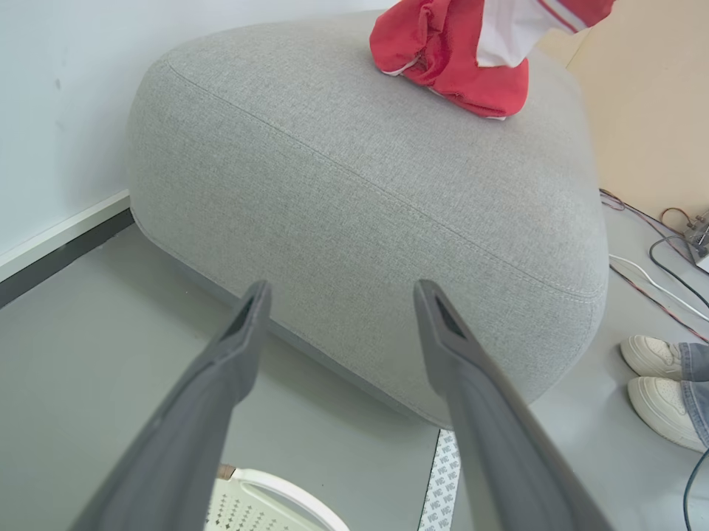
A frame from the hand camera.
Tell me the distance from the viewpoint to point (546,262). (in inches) 13.2 in
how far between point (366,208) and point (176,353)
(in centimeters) 33.3 cm
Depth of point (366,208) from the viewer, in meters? 0.335 m
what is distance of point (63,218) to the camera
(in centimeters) 46.1 cm
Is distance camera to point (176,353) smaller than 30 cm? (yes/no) no
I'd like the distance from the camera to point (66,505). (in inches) 12.6 in
